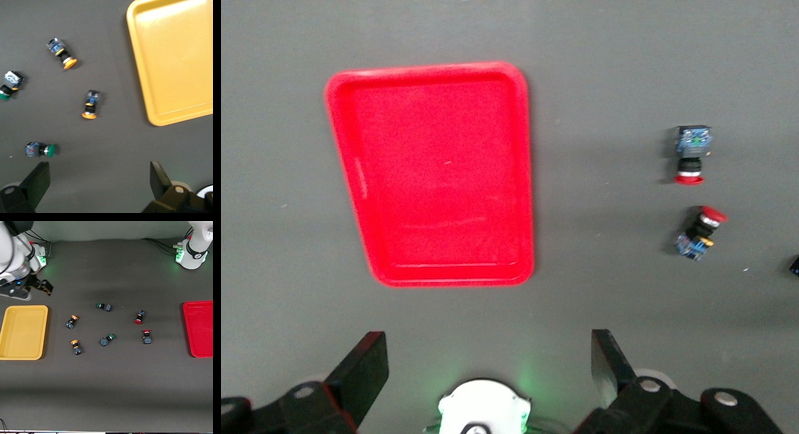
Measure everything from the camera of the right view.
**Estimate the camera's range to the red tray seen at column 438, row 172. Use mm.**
521

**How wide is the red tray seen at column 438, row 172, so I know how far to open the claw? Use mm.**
271

